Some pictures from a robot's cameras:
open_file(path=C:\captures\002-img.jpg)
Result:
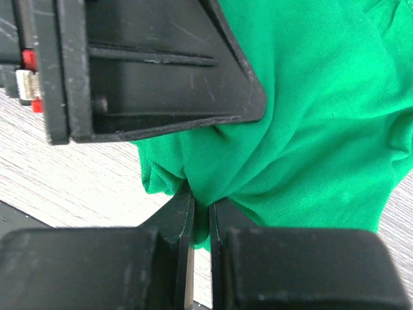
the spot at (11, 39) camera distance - 75 millimeters
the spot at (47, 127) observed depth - 60 millimeters
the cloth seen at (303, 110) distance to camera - 126 millimeters
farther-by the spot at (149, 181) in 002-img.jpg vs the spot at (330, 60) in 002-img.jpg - 22 millimeters
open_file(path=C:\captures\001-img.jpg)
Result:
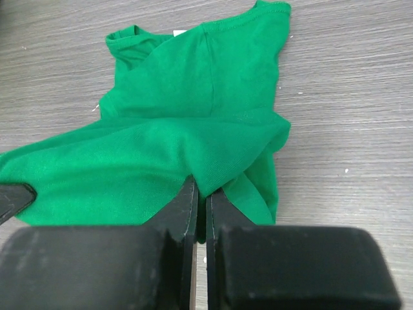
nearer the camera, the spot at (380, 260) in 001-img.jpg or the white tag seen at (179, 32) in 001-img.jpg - the spot at (380, 260) in 001-img.jpg
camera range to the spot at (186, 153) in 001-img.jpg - 139 millimeters
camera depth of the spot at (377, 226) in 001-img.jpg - 232 millimeters
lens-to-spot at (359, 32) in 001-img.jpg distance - 252 millimeters
